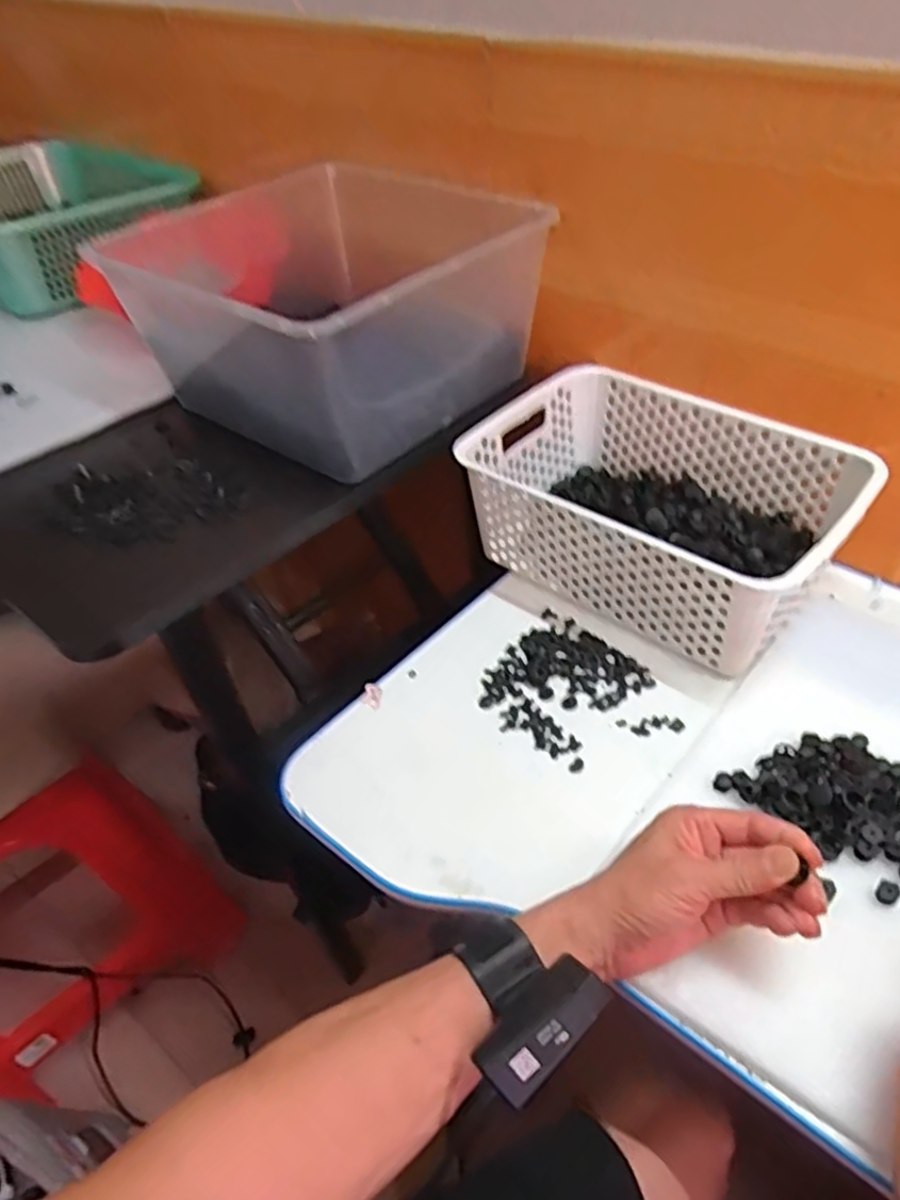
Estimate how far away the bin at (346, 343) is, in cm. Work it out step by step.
Endpoints: (78, 256), (545, 256)
Real size ≈ 42.6 cm
Apparent size = 545 - 78 = 467 px
Focal length ≈ 750 px
Distance = focal length · real size / apparent size = 750 · 42.6 / 467 = 68.4 cm
